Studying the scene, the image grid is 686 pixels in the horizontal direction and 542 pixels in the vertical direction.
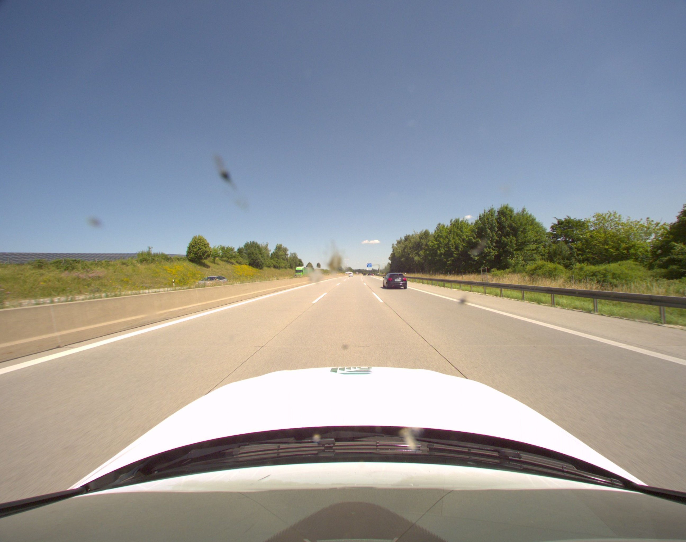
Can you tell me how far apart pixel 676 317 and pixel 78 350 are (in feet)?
51.6

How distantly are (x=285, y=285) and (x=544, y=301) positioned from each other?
1926 centimetres

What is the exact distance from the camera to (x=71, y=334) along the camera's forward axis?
18.6 feet

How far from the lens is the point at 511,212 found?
3960 centimetres

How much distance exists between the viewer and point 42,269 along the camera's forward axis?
2824 cm

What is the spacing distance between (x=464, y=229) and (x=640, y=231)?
22086 mm

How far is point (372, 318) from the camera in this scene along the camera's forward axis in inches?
330

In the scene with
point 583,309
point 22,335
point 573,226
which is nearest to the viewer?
point 22,335

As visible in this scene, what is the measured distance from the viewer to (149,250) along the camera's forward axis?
4788cm

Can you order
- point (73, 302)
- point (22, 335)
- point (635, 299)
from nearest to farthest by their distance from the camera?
point (22, 335) → point (73, 302) → point (635, 299)

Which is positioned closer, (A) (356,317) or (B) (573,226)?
(A) (356,317)

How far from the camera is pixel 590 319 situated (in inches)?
309

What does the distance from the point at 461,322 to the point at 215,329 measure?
7026 millimetres

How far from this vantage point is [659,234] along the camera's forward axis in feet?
105

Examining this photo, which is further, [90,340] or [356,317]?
[356,317]

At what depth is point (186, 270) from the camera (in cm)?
5065

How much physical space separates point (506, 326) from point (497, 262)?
37.9 m

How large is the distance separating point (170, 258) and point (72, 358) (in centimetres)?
5798

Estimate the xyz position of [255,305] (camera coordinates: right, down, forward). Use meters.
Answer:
(-4.33, 1.67, 11.97)

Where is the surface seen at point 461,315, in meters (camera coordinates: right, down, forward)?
(3.93, 1.55, 8.84)

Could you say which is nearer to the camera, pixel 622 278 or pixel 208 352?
pixel 208 352

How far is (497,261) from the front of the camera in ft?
130

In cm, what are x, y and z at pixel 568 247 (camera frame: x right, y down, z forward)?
(3140, -305, 3659)
